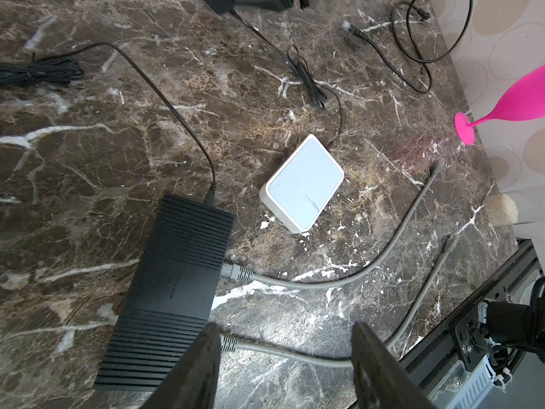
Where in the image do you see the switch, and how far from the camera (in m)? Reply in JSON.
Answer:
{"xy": [173, 284], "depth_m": 0.196}

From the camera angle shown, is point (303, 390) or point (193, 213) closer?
point (193, 213)

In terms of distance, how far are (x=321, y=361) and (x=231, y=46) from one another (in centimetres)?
36.9

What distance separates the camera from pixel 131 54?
246 mm

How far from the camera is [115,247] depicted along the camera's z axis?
0.682 feet

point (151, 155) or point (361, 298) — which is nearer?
point (151, 155)

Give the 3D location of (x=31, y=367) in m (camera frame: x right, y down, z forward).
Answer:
(-0.172, 0.109, 0.175)

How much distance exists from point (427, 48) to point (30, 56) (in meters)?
0.674

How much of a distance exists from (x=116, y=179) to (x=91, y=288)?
88mm

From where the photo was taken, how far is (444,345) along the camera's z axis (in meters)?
0.343

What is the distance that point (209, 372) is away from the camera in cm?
8.2

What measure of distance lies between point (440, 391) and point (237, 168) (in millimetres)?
408

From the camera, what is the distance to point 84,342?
18.8 cm

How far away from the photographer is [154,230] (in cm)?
19.8

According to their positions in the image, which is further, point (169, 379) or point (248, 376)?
point (248, 376)

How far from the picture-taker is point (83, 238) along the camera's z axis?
0.659 feet

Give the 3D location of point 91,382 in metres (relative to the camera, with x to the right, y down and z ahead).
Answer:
(-0.139, 0.128, 0.185)

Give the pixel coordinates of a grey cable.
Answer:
(280, 352)

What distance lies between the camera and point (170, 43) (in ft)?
0.872
